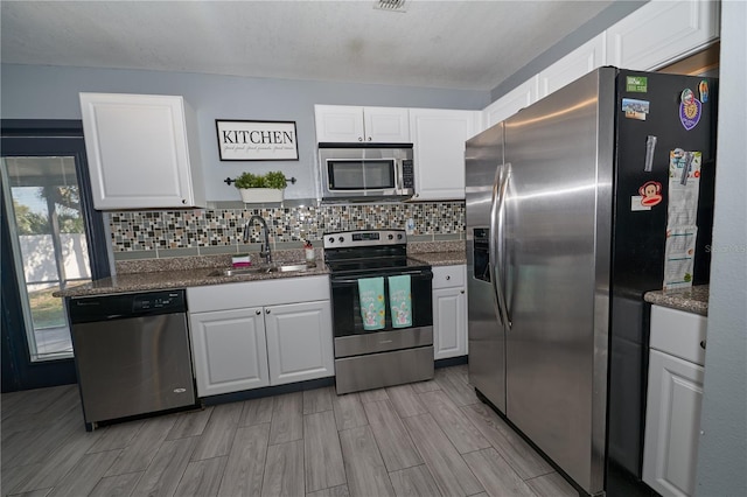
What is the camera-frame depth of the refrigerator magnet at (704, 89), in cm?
121.9
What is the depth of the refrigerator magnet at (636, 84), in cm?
113.9
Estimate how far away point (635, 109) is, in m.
1.145
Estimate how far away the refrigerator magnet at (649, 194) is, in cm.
119.2
